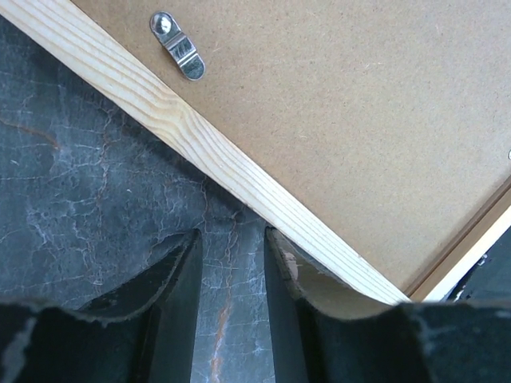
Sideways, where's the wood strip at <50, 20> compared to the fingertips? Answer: 4.7 cm to the left, roughly.
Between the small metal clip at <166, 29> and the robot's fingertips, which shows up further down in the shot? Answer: In the shot, the robot's fingertips appear further down.
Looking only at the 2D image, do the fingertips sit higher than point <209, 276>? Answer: Yes.
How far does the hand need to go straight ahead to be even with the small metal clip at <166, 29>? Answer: About 2.7 cm, forward only.
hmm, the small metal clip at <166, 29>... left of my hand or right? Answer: Left!
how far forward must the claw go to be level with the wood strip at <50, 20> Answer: Still 1.3 cm.
